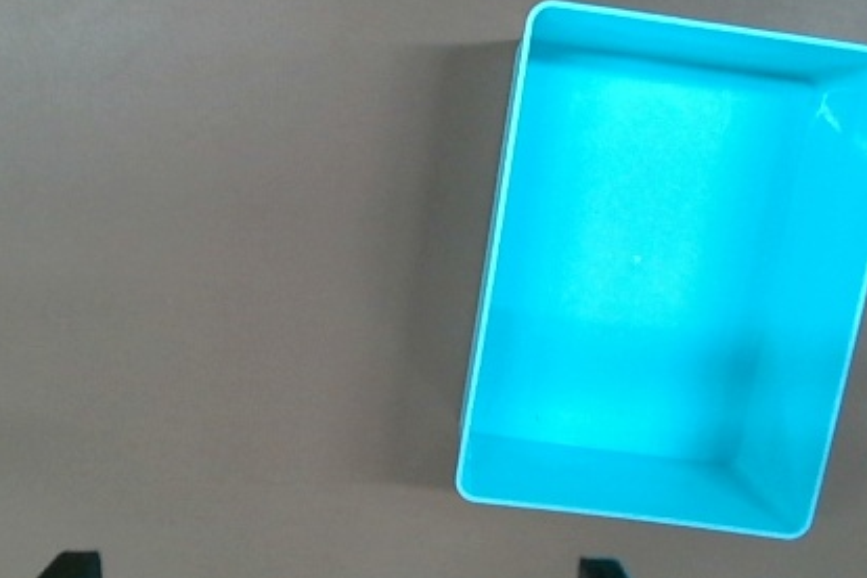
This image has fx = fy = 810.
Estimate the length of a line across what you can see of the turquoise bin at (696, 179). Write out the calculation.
True size: about 32.8 cm
Opposite edges: (648, 520), (722, 25)
Size in pixels = sqrt((722 - 648)^2 + (520 - 25)^2) = 501 px
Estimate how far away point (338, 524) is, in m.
0.65
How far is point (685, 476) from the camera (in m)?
0.62
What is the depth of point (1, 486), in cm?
64.1
